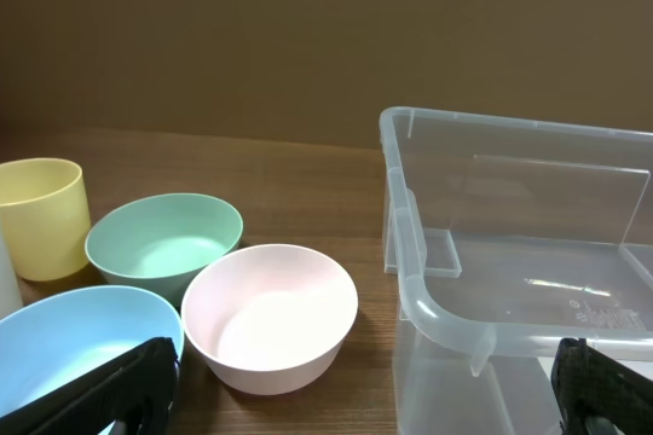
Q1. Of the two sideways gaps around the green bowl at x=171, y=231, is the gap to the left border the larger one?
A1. no

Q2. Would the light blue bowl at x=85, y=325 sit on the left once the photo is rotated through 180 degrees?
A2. no

